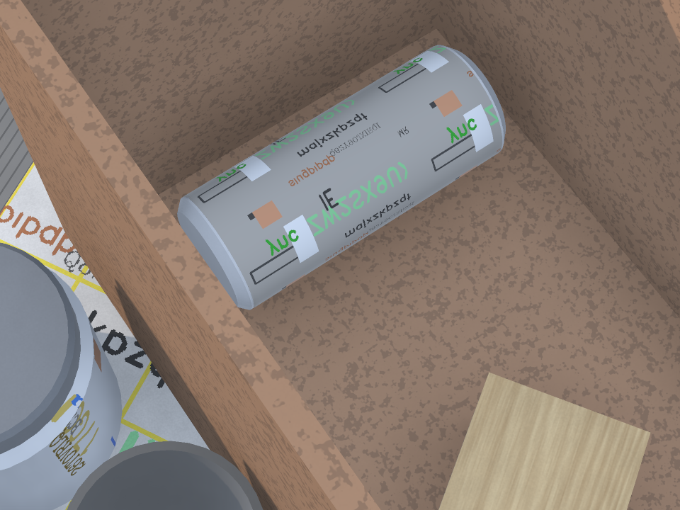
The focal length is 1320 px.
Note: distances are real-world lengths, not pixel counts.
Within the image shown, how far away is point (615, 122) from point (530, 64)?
0.172ft

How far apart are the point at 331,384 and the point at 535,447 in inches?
4.06

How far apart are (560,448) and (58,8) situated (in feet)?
0.749

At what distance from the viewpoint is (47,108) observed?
36.2 centimetres

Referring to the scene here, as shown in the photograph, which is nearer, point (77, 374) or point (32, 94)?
point (32, 94)

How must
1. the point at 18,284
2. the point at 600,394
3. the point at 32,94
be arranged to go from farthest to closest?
the point at 600,394
the point at 18,284
the point at 32,94

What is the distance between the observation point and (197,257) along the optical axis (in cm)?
32.5

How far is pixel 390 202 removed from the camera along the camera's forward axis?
0.531 meters

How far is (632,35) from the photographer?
1.512 feet

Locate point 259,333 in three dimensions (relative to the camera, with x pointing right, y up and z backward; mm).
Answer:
(-33, -33, -547)

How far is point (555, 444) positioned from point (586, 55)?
146 millimetres

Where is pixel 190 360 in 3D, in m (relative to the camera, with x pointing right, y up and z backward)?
(-0.046, -0.032, -0.404)

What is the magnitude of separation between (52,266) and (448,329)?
170 mm

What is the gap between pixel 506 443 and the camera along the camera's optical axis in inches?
18.41

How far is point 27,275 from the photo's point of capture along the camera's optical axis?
45.5cm

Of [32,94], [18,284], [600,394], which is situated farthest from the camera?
[600,394]

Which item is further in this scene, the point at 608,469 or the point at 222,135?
the point at 222,135

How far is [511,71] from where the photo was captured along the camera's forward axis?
0.561 m

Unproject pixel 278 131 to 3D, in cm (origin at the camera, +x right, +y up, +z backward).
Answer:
(-2.7, 5.5, -58.4)

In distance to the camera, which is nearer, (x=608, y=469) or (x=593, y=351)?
(x=608, y=469)

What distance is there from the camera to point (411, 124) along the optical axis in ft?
1.730

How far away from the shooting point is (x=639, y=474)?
0.526 m

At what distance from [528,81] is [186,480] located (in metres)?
0.224
